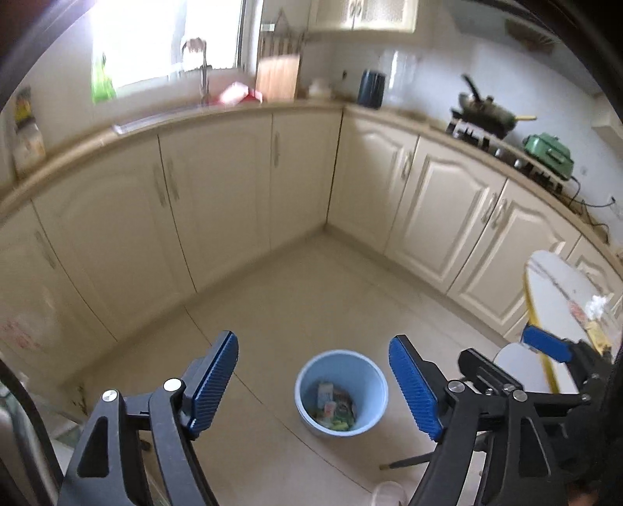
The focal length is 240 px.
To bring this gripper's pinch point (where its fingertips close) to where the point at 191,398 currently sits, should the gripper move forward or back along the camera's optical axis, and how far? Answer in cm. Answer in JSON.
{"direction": "back", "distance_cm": 6.3}

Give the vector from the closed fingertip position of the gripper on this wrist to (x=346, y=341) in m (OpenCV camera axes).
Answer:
(0.148, 0.253, 0.875)

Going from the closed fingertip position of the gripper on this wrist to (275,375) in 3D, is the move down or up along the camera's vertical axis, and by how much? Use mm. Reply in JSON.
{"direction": "down", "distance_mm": 346}

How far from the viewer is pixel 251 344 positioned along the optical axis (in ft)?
3.096

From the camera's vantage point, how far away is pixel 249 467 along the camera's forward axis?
60.0cm

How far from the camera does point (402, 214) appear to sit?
3.578ft

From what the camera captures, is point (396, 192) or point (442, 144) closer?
point (442, 144)

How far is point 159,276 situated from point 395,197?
1052mm

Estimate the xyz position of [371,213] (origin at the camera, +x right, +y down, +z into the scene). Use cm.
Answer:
(30.7, -30.2, 121.6)

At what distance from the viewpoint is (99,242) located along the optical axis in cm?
52.6

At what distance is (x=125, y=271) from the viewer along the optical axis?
653 millimetres

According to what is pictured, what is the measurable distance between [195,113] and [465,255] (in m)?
1.154

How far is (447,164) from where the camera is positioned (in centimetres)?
81.0

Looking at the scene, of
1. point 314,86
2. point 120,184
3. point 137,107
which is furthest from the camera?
point 314,86

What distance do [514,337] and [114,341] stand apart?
70.85 inches

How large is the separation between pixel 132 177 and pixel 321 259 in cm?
101.2

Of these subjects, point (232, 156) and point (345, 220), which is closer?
point (232, 156)

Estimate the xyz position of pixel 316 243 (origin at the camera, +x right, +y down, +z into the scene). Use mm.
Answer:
(31, -172, 1432)

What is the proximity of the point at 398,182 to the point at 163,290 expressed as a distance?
3.565 ft

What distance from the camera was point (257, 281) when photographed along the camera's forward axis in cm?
117.4

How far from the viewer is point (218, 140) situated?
0.653 metres

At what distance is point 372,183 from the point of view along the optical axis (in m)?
1.118

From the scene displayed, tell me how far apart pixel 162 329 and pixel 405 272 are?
1.217 metres

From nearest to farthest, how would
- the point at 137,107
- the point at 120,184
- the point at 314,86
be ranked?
the point at 120,184, the point at 137,107, the point at 314,86

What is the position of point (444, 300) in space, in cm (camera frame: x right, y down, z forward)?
(69.7, 14.3, 115.9)

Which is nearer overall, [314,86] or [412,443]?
[412,443]

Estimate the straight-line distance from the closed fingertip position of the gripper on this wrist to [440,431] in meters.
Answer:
0.084
